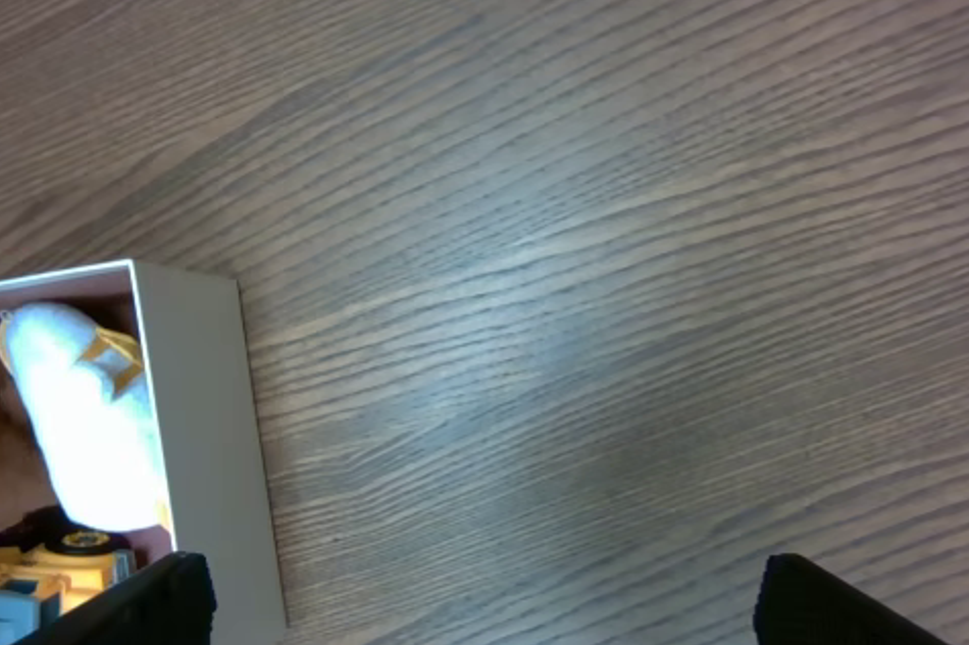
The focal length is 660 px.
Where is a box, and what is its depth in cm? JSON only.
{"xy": [178, 305], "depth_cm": 29.3}
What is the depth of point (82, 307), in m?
0.328
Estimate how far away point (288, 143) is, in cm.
35.7
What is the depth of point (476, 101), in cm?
34.5
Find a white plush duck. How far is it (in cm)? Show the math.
Pixel: (74, 362)
Edge pixels: (61, 304), (105, 528)
Size in pixels = sqrt((105 - 61)^2 + (528 - 304)^2) = 228 px
Real size: about 10.7 cm
Distance = focal length * real size / size in pixels = 660 * 10.7 / 228 = 31.0 cm
